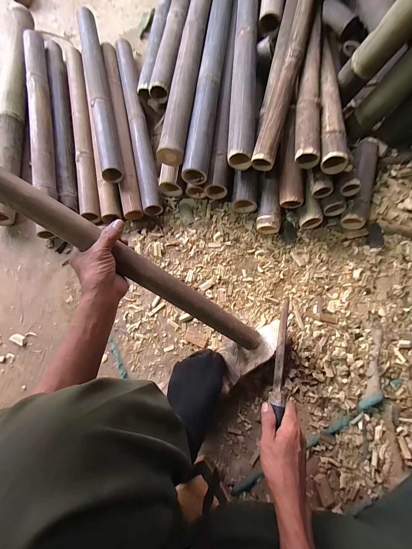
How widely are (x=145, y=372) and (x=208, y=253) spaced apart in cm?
33.6

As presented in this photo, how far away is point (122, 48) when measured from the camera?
84.1 cm

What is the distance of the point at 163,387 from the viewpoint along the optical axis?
0.544 m

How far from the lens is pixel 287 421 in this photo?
0.431 m

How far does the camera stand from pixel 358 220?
61.6 centimetres

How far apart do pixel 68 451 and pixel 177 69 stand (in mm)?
842

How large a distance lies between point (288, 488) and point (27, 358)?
62.2 centimetres

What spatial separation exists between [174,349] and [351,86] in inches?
31.75

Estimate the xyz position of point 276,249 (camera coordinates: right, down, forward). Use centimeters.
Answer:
(18.5, -6.5, 66.6)

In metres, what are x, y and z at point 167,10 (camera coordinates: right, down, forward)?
(-0.128, -0.880, 0.843)

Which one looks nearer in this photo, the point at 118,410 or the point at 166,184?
the point at 118,410

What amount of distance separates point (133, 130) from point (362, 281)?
0.754 m

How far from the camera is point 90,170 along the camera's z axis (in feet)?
2.360

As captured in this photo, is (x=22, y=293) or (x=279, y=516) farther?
(x=22, y=293)

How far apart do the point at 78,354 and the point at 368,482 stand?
626 mm

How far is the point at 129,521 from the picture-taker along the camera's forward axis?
0.155m

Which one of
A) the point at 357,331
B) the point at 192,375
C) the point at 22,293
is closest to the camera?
the point at 192,375

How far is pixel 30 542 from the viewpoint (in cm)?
10.9

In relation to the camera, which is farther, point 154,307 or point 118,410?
point 154,307

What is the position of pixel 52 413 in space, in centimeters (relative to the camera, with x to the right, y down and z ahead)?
(-9.2, 8.3, 15.1)

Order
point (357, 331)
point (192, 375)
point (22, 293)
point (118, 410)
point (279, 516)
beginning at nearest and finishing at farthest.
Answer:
point (118, 410) → point (279, 516) → point (192, 375) → point (357, 331) → point (22, 293)

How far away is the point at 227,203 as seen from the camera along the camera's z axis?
2.275 feet

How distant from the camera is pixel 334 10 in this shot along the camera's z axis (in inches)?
32.48
